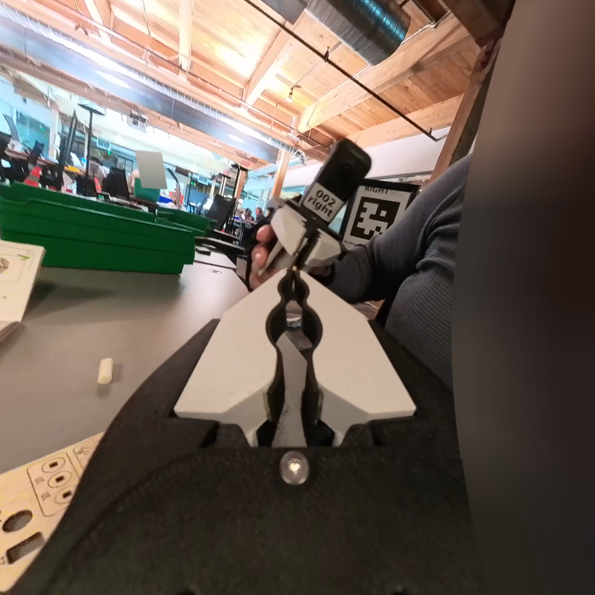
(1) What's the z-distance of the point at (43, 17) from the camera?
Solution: 3.71 m from the camera.
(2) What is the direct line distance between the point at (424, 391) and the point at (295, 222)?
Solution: Estimated: 0.14 m.
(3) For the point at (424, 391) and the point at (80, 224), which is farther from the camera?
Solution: The point at (80, 224) is further away.
